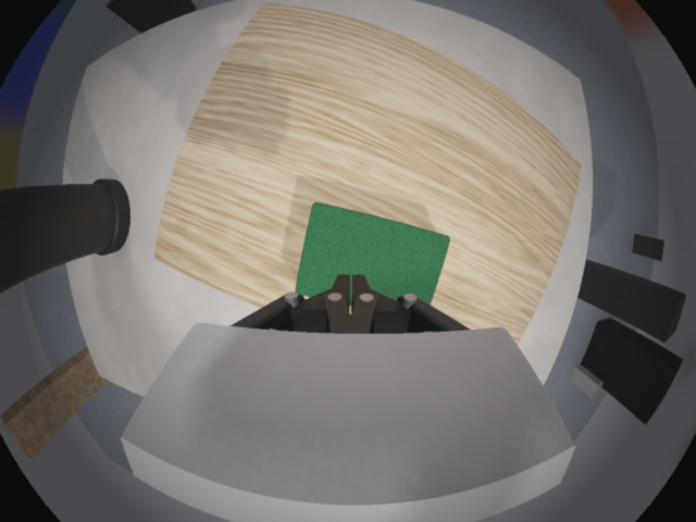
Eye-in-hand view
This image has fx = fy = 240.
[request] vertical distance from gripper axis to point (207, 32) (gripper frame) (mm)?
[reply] 228 up
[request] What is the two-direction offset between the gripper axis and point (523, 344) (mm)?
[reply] 229 to the right, 146 down
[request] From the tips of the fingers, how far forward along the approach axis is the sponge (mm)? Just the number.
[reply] 77
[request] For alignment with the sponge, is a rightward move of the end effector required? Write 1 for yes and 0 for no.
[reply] 1
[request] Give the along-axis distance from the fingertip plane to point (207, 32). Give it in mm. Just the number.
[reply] 151
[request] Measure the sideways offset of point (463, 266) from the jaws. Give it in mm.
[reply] 109 to the right
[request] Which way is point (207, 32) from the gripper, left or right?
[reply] left
